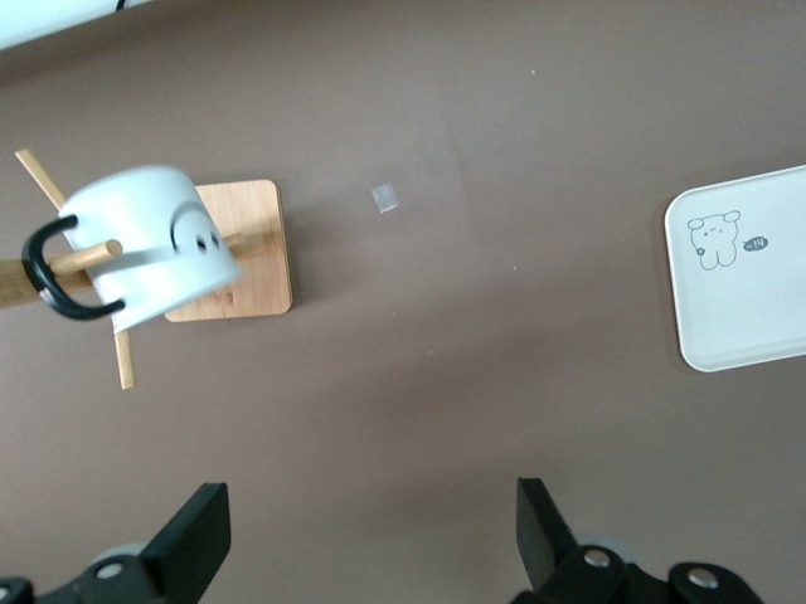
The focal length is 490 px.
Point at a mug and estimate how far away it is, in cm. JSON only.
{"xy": [174, 261], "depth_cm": 31.9}
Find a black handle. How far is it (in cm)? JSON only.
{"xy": [40, 276], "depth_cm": 28.0}
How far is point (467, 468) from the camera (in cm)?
62.5
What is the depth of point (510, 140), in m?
0.555
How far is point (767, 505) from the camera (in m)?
0.616
